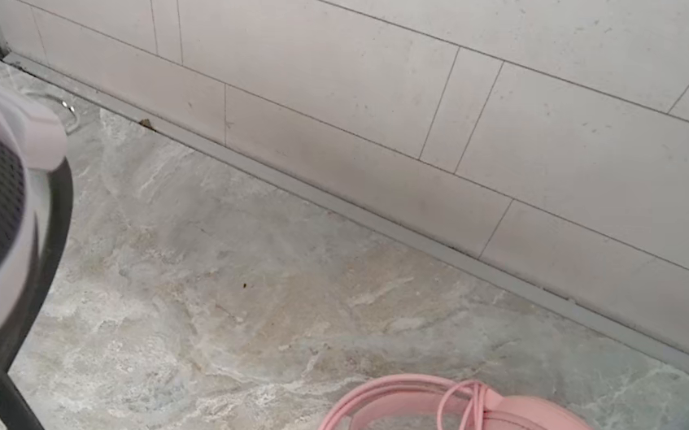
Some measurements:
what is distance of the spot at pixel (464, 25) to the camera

about 52.1 cm

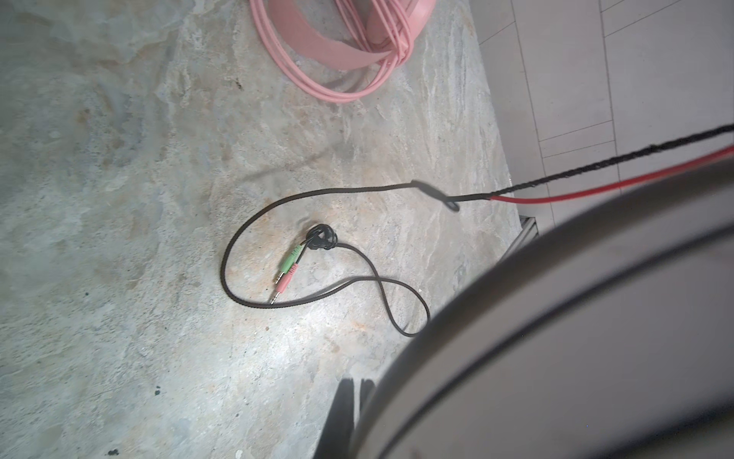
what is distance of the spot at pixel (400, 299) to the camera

about 39.3 cm

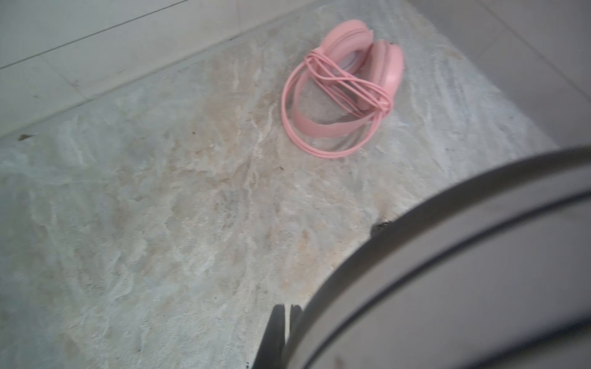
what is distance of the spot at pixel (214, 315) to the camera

about 29.2 cm

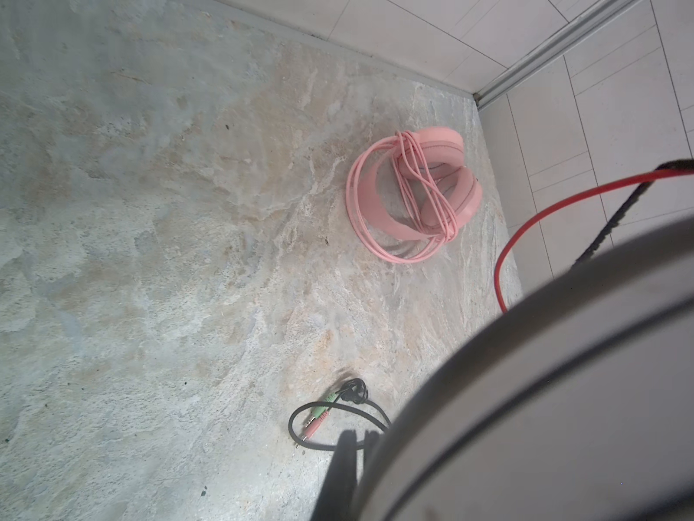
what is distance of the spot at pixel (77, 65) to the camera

about 28.1 cm

